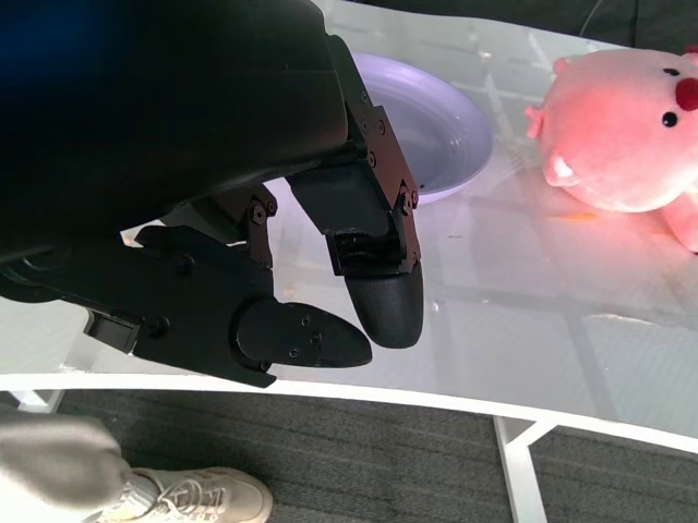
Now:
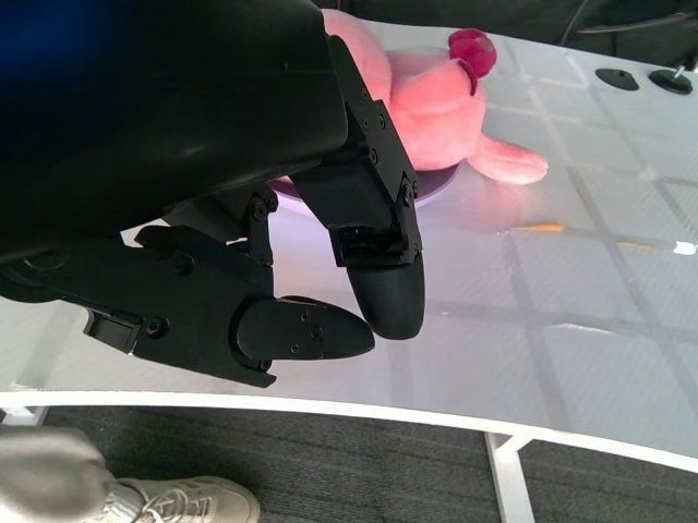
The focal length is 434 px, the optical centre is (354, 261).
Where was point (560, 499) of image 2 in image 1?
[570, 494]
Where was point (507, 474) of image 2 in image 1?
[518, 469]
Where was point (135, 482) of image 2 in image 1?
[150, 472]
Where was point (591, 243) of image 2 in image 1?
[626, 234]
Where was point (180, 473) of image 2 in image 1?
[192, 464]
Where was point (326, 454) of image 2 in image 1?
[338, 447]
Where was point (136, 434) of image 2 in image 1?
[149, 424]
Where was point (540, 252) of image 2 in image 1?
[575, 242]
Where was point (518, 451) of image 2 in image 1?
[529, 446]
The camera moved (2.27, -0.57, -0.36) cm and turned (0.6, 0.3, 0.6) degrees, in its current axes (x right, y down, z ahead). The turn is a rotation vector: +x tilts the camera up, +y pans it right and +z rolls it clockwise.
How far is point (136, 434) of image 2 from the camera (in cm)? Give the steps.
In image 1: (149, 424)
Lens distortion: small
With the camera's turn undone = (149, 424) rotated by (-0.6, -0.3, -0.6) degrees = (147, 432)
Parallax in x = 147 - 136 = 11 px
Pixels from centre = 147 - 354 = -207 px
Depth = (focal length · move right - pixels from centre · move ahead) / parallax = (434 · 2.27 - (-207) · (-0.36)) / 11 = (985.18 - 74.52) / 11 = 910.66 / 11 = 82.8 cm
